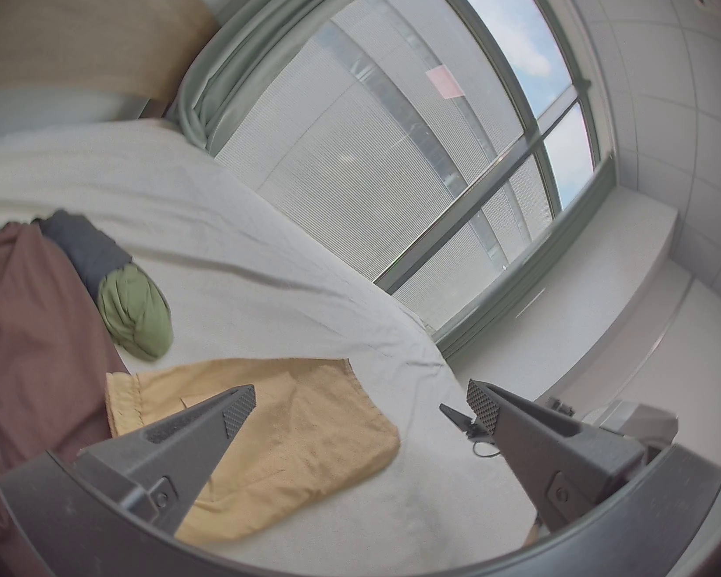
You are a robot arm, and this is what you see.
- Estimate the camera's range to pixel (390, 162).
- About 117.3 centimetres
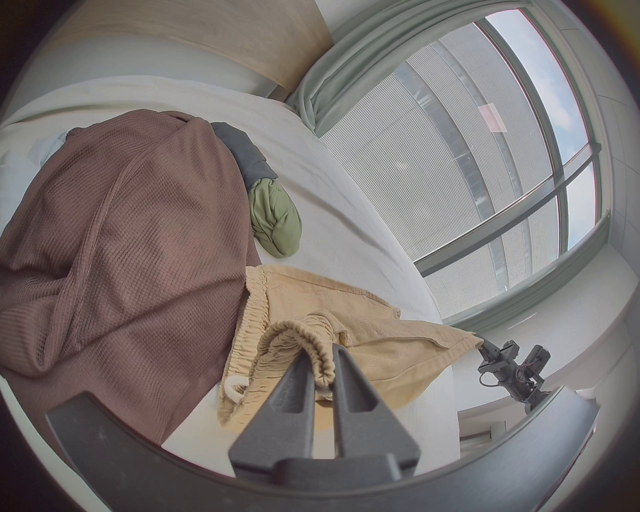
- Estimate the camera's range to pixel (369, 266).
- About 49.4 centimetres
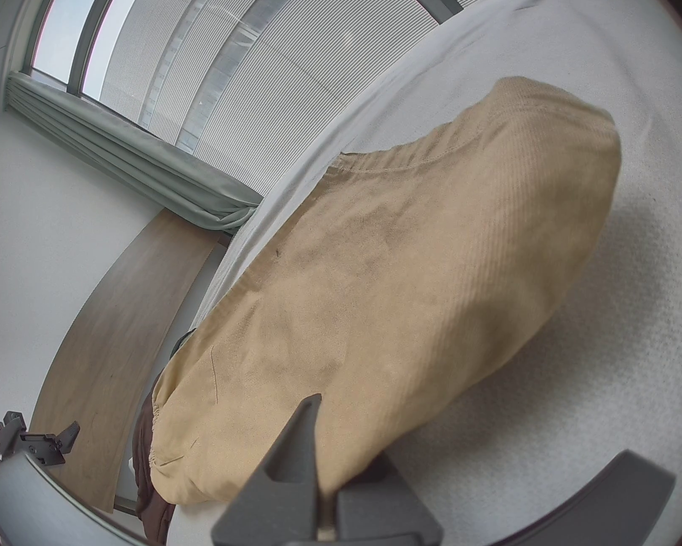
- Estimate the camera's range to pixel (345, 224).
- About 15.1 centimetres
